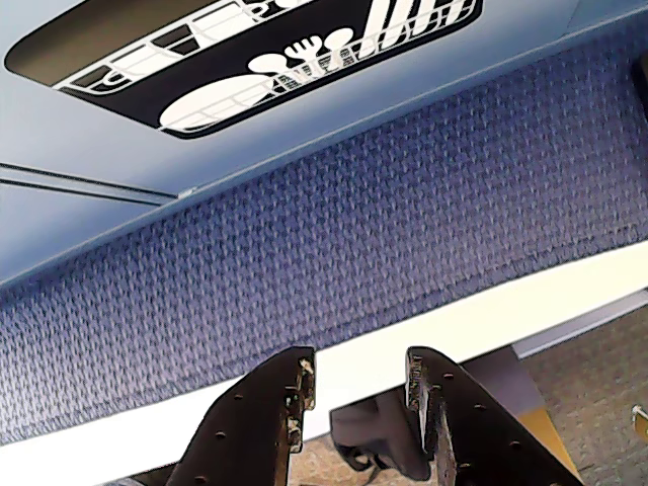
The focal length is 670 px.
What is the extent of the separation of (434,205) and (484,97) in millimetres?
46

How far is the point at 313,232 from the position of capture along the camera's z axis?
0.882 feet

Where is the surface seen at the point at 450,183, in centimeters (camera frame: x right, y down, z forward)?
(4.0, -2.2, 25.9)

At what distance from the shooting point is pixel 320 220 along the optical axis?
0.268 metres

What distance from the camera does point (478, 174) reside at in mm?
258

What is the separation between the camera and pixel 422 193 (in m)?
0.261

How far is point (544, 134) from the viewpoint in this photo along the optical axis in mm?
253

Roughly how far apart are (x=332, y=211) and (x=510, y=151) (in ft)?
0.242

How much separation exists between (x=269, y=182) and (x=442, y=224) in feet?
0.235

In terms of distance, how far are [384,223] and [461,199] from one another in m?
0.032

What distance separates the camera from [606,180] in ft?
0.825

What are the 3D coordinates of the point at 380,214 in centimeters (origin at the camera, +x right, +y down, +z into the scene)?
(1.3, -1.0, 26.4)

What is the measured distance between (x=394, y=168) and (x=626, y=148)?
0.295 feet

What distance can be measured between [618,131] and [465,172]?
0.061m

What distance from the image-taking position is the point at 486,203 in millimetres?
258

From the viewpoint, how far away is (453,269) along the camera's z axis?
0.262 m

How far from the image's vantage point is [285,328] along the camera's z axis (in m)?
0.274

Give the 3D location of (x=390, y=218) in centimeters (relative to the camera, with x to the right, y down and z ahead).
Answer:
(1.7, -0.8, 26.4)
